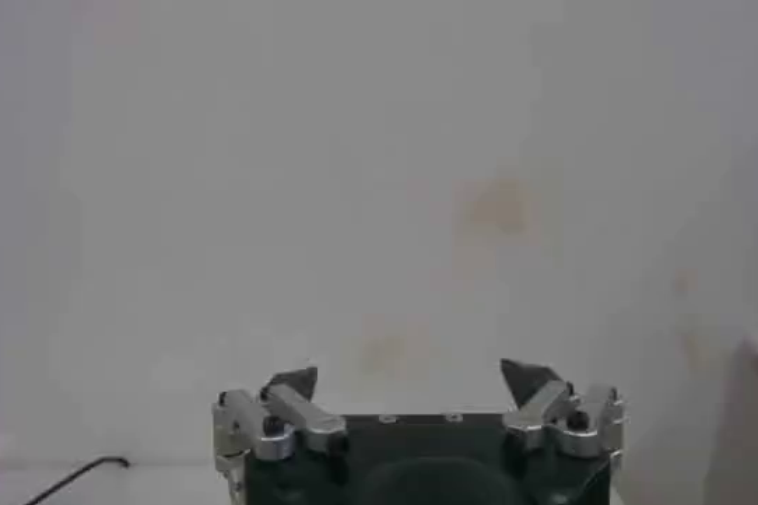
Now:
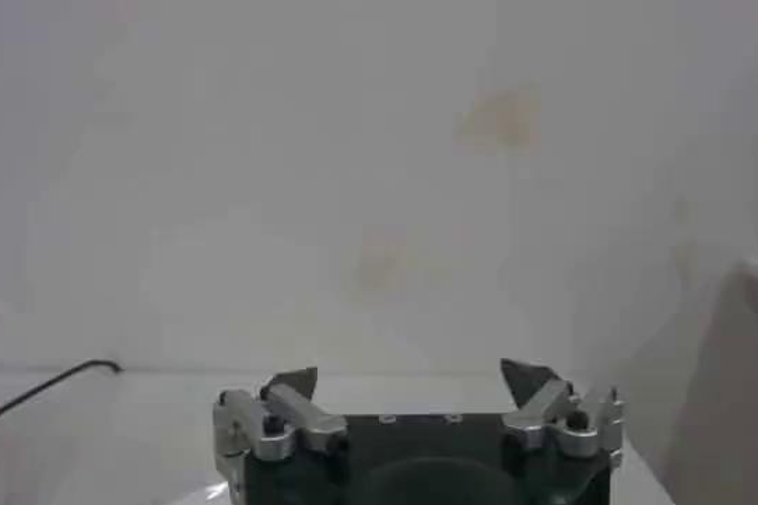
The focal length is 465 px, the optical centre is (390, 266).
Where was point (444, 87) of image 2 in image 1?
[440, 184]
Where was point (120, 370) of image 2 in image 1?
[130, 464]
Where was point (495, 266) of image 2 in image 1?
[500, 352]
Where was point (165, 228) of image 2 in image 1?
[177, 324]
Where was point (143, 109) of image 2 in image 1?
[157, 214]
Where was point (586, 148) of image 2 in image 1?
[582, 236]
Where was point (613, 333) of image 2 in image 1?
[623, 415]
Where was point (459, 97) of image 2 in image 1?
[455, 193]
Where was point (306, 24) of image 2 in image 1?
[309, 133]
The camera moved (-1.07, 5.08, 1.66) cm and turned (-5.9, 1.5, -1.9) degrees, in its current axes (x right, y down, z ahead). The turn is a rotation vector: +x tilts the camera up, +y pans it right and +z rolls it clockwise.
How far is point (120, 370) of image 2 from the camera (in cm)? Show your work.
In image 1: (130, 464)
Lens distortion: small
Corrected for the turn = (130, 464) rotated by (5.9, -1.5, 1.9) degrees = (118, 404)
Shift in y = 404 - 370 = 34 px
Pixels from centre = 404 - 266 = 138 px
Depth = (focal length · move down - pixels from centre · move ahead) / shift = (465 · 5.08 - 138 · 1.66) / 34 = (2362.2 - 229.08) / 34 = 2133.12 / 34 = 62.7 cm
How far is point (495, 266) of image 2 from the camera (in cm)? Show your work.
In image 1: (500, 352)
Lens distortion: small
Corrected for the turn = (500, 352) rotated by (5.9, -1.5, 1.9) degrees = (484, 306)
Shift in y = 306 - 266 = 40 px
Pixels from centre = 306 - 266 = 40 px
Depth = (focal length · move down - pixels from centre · move ahead) / shift = (465 · 5.08 - 40 · 1.66) / 40 = (2362.2 - 66.4) / 40 = 2295.8 / 40 = 57.4 cm
